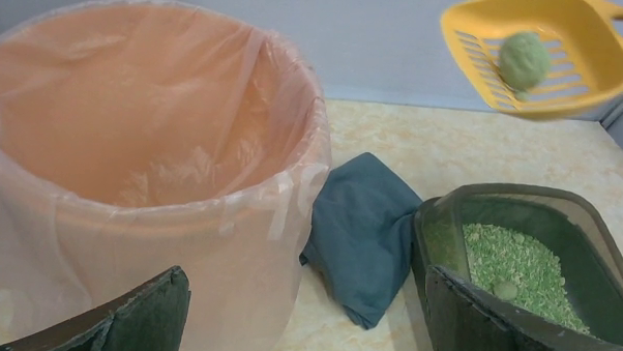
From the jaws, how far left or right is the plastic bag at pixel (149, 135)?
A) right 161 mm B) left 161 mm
B

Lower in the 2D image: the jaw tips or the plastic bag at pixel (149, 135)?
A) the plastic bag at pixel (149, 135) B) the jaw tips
B

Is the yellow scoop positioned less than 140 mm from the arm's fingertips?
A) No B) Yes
A

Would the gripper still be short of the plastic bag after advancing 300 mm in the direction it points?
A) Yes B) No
B

